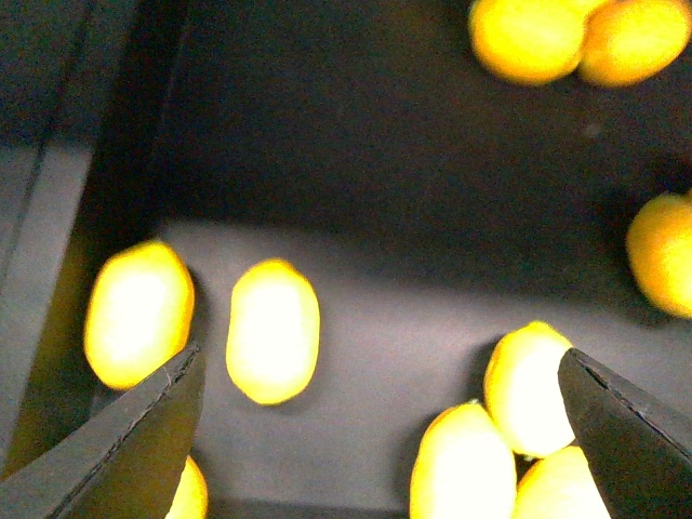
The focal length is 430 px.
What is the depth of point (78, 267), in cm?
23.3
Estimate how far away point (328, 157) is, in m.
0.329
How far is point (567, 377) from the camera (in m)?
0.098
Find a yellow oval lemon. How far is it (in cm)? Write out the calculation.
Position in the image: (273, 346)
Endpoints: (267, 405), (280, 259)
Size in the image = sqrt((280 - 267)^2 + (405 - 259)^2) = 147 px
Physical size: about 8.7 cm
Distance from the camera = focal length * physical size / size in the image = 430 * 8.7 / 147 = 25.4 cm
